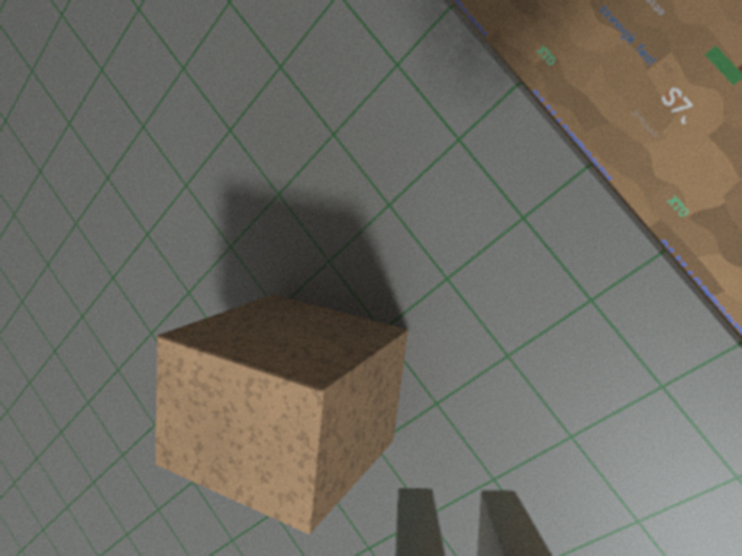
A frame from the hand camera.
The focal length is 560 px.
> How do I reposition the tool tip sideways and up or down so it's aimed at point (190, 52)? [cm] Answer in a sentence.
Shift 12.3 centimetres to the left and 14.9 centimetres up.
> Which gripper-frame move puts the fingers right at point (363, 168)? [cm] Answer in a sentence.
Head 2.2 centimetres to the left, 8.1 centimetres up and 18.8 centimetres forward.
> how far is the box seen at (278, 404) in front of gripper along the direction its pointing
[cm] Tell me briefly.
Still 10.7 centimetres.
